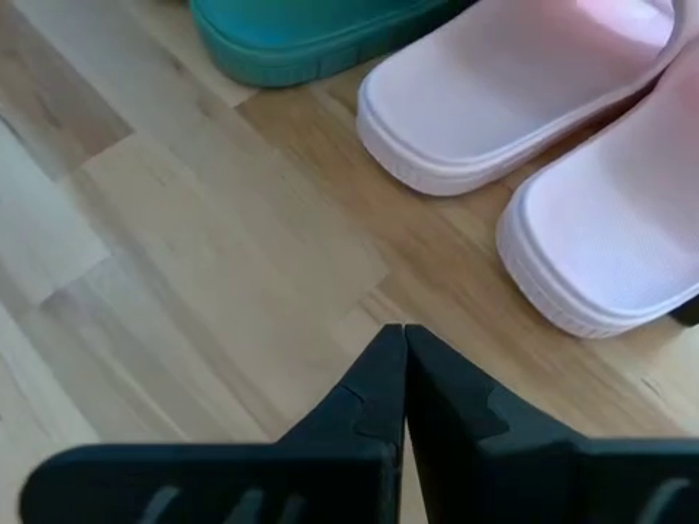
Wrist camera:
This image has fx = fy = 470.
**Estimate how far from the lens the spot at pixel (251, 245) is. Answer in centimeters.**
Looking through the camera, the spot at pixel (251, 245) is about 21.5 cm away.

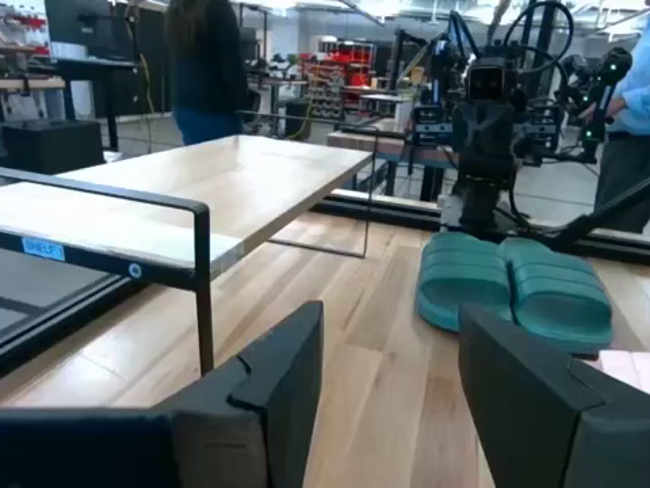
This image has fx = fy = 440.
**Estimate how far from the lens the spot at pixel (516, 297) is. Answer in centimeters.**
Looking through the camera, the spot at pixel (516, 297) is about 44.3 cm away.

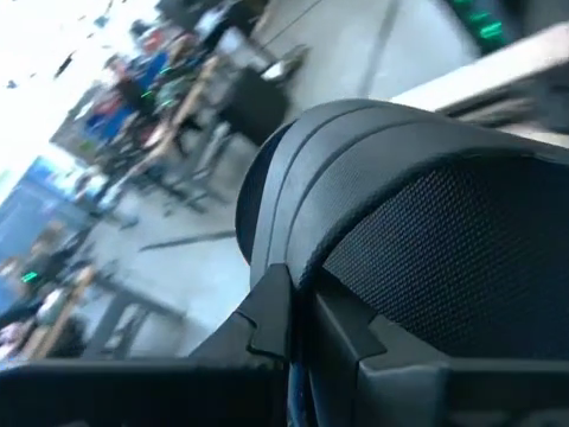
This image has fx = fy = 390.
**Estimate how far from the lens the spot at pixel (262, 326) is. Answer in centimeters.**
Looking through the camera, the spot at pixel (262, 326) is about 6.8 cm away.

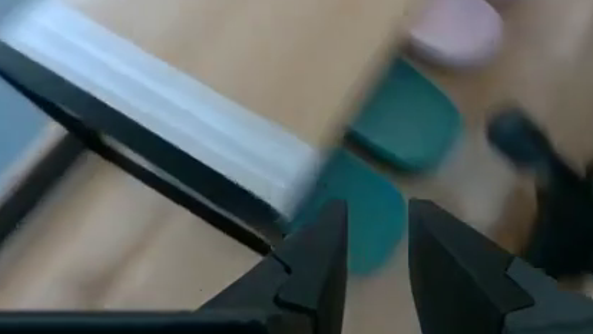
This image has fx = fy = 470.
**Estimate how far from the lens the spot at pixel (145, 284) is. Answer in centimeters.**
Looking through the camera, the spot at pixel (145, 284) is about 37.7 cm away.

